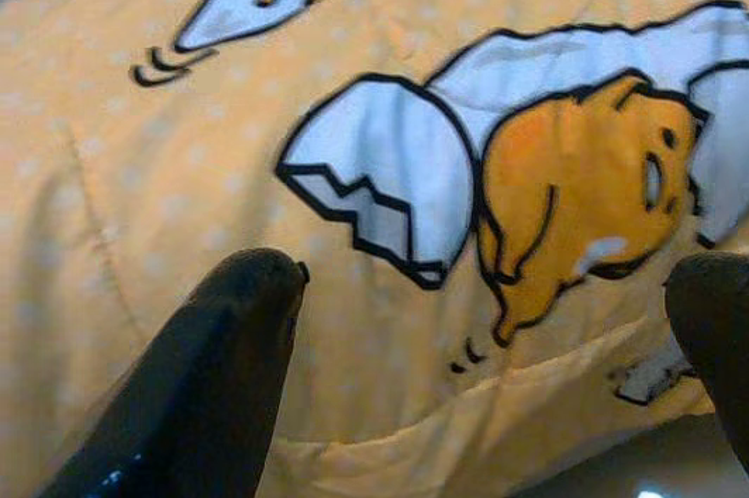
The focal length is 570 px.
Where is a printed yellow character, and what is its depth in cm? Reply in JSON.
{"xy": [583, 170], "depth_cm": 31.7}
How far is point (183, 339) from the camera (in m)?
0.070
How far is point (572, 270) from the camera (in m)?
0.329
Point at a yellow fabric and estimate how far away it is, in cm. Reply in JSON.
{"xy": [137, 179], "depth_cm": 27.2}
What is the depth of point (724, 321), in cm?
8.6
